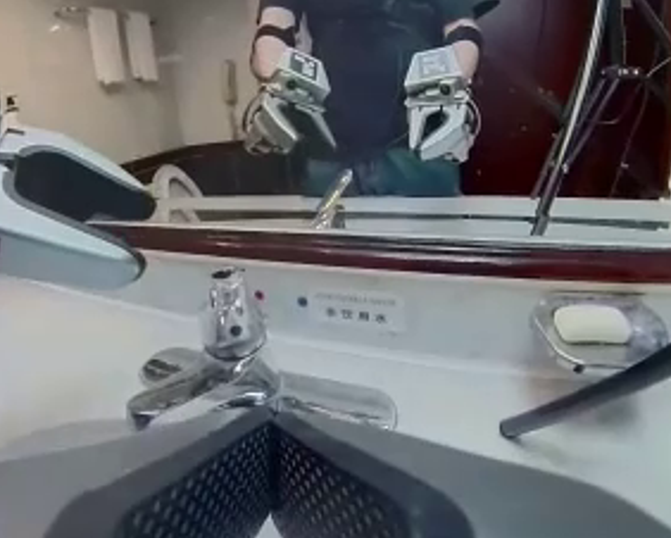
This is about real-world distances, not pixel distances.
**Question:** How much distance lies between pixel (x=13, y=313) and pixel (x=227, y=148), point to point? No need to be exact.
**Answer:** 5 feet

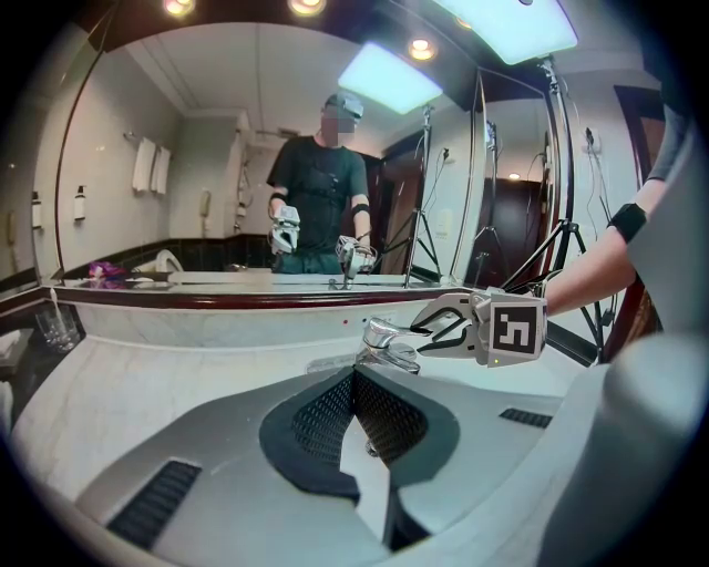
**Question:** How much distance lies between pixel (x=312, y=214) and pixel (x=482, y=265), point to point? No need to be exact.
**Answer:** 3 feet

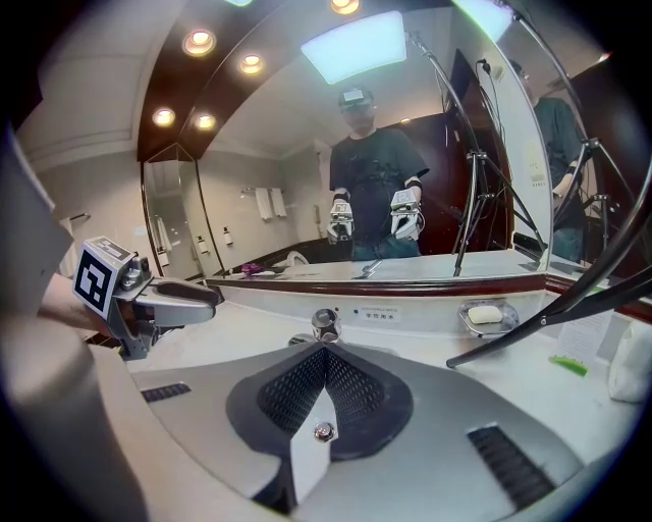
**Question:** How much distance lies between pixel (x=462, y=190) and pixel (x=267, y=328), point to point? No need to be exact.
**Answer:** 6 feet

